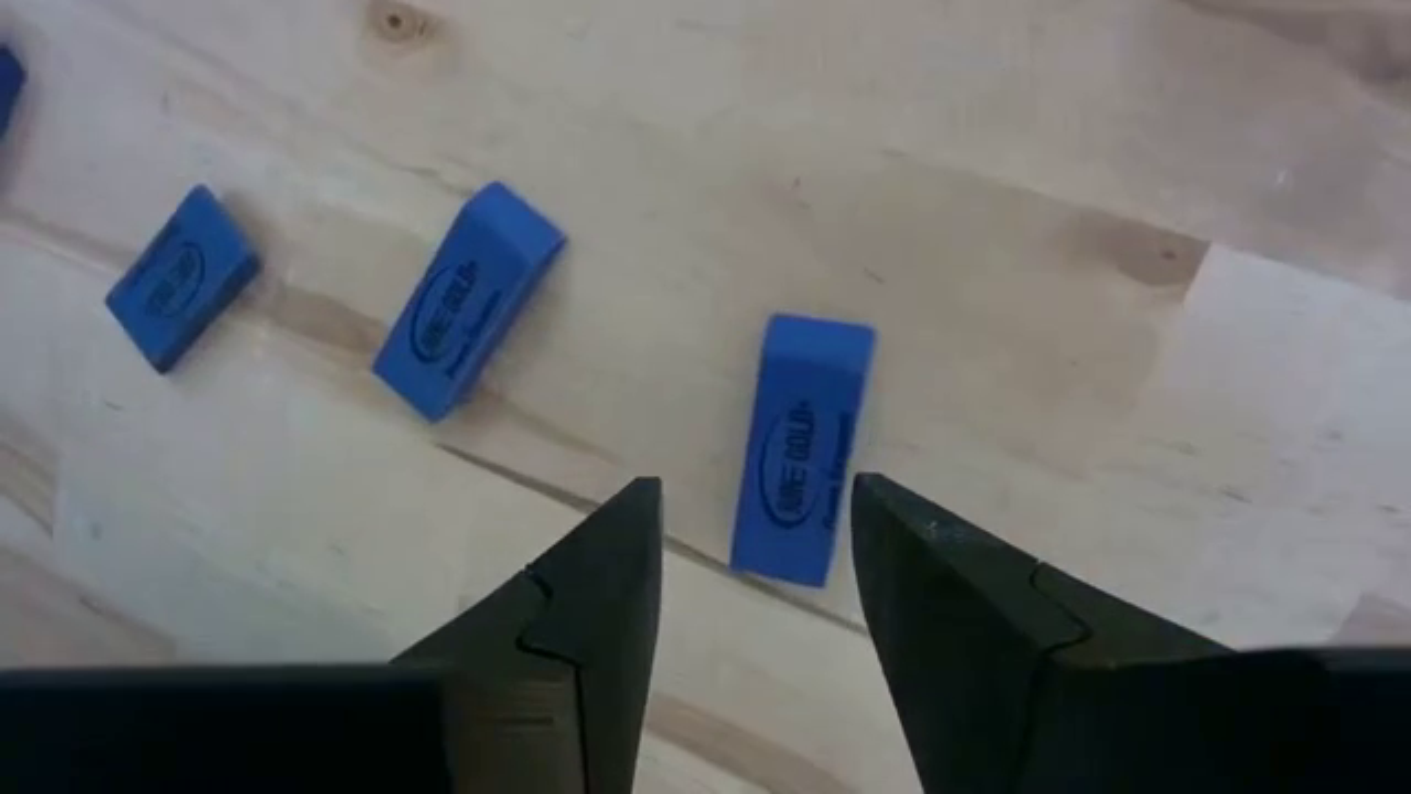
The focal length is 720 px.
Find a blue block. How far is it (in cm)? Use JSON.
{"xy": [816, 360], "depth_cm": 12.8}
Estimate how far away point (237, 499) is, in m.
0.18
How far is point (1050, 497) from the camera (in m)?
0.12
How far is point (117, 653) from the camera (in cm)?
20.9
